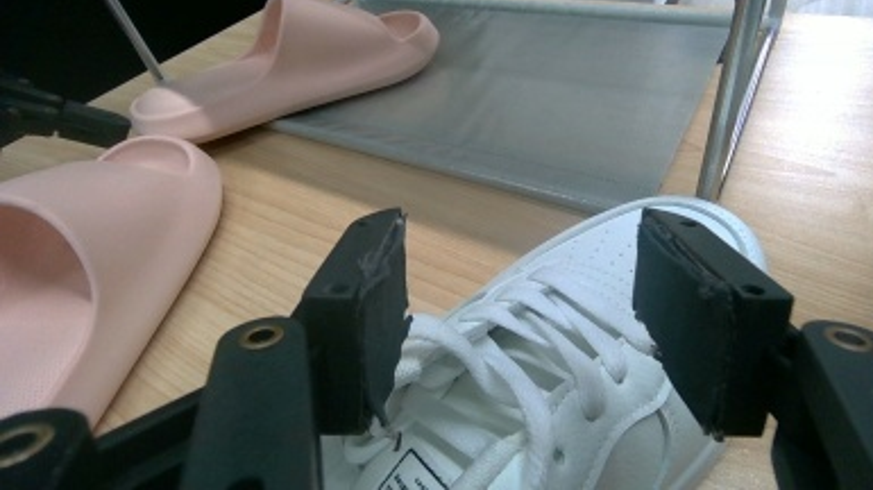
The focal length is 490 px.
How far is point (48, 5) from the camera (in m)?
0.855
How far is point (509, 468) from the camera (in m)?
0.101
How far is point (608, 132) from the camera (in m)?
0.333
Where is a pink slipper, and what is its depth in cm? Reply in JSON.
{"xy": [332, 53], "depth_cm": 39.1}
